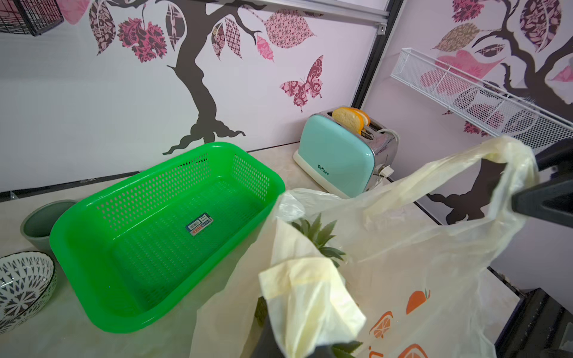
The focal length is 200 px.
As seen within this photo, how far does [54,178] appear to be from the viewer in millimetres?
487

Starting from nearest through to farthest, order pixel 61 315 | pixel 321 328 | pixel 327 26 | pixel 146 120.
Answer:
pixel 321 328
pixel 61 315
pixel 146 120
pixel 327 26

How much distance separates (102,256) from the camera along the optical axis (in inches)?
14.76

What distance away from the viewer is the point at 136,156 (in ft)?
1.826

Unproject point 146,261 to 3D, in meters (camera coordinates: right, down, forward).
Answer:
(-0.280, 0.166, 0.394)

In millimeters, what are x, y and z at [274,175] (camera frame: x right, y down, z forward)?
(-36, 10, 503)

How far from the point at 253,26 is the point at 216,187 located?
413 millimetres

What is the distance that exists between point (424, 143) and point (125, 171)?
0.932m

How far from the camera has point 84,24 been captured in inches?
14.69

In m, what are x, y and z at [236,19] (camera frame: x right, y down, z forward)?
(-0.128, -0.350, 0.491)

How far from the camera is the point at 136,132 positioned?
52.3 cm

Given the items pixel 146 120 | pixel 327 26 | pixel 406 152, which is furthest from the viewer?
pixel 406 152

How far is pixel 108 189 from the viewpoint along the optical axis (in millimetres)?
385

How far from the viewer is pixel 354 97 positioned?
2.811 feet

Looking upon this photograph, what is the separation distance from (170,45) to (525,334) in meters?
0.975

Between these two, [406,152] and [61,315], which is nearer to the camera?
[61,315]

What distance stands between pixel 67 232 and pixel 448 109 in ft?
3.047

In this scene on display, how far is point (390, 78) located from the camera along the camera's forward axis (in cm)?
73.6

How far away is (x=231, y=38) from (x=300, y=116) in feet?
1.153

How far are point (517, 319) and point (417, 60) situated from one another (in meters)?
0.683

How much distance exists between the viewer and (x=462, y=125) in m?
0.583

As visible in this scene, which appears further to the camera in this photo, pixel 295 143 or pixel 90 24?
pixel 295 143

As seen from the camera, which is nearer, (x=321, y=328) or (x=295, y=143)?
(x=321, y=328)
